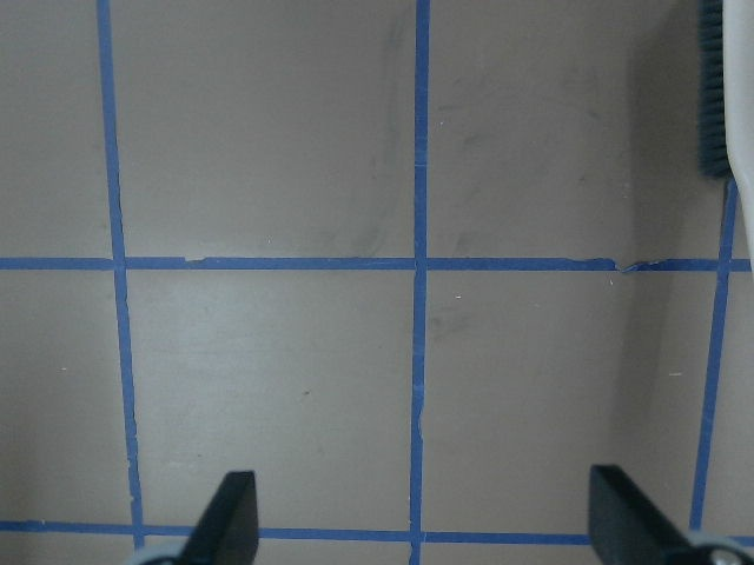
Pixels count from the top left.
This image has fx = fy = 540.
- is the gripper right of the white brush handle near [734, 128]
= no
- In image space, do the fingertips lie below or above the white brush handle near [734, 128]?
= below
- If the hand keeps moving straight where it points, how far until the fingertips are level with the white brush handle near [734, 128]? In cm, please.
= 21.7
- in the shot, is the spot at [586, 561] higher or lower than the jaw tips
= lower
